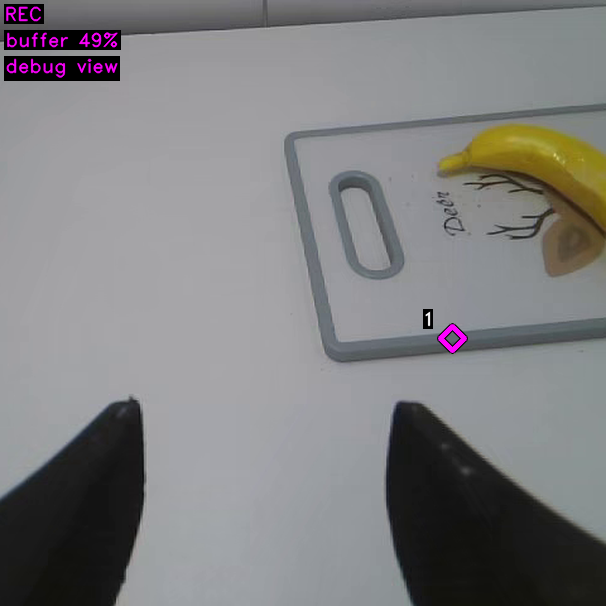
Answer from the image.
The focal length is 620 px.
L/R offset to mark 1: right 12.1cm
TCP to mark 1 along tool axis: 25.3cm
